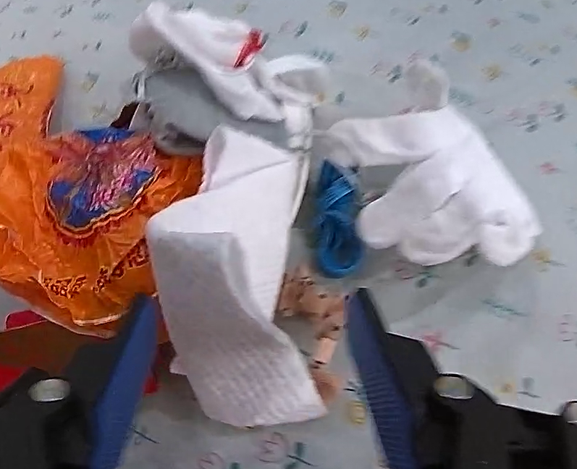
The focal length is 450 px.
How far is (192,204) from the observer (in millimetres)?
144

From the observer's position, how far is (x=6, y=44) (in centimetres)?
32.1

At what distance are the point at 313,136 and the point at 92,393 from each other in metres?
0.17

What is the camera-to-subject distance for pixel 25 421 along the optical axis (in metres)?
0.07

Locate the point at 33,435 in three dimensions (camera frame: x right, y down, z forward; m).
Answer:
(-0.044, 0.037, 0.065)

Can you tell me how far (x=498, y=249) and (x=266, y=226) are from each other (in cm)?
9.6

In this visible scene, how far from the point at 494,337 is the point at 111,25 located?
13.82 inches

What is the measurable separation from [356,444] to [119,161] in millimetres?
161

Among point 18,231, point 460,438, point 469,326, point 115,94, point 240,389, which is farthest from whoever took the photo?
point 115,94

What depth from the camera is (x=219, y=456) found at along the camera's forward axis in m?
0.18

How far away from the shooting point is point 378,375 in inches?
3.73

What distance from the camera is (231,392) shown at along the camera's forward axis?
0.487 feet

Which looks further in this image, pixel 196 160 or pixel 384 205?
pixel 384 205

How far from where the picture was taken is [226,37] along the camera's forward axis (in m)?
0.22

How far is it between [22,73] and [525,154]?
0.35 metres

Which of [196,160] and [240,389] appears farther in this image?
[196,160]

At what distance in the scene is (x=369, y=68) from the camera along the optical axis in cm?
28.1

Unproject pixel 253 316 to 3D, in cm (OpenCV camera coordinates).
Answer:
(-0.9, 2.2, 12.1)

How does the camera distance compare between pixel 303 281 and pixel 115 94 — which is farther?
pixel 115 94

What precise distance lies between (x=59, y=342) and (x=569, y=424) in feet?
0.59

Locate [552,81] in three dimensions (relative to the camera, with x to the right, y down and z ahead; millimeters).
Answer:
(194, -105, 273)

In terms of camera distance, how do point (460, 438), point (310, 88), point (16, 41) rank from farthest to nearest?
point (16, 41), point (310, 88), point (460, 438)

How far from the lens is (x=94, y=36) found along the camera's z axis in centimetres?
31.3
